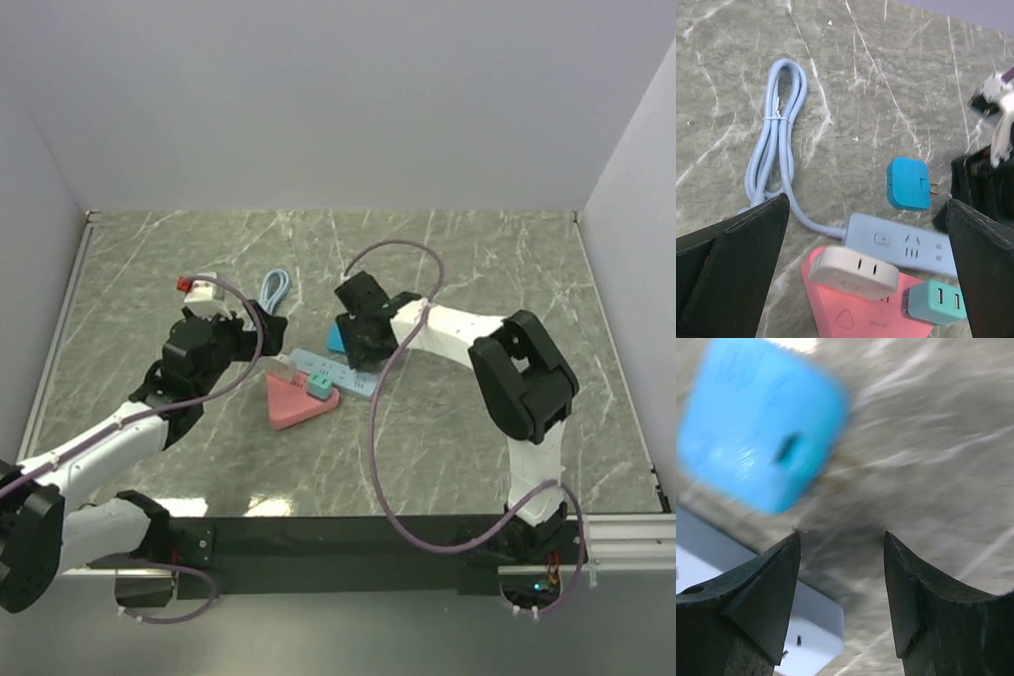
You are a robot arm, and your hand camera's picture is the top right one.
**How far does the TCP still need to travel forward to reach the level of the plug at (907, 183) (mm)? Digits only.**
123

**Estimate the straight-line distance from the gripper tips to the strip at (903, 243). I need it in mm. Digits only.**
146

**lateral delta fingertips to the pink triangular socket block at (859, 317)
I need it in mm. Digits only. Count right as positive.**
-10

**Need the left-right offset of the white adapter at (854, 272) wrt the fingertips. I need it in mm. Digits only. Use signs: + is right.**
-11

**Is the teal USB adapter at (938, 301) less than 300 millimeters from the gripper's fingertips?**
yes

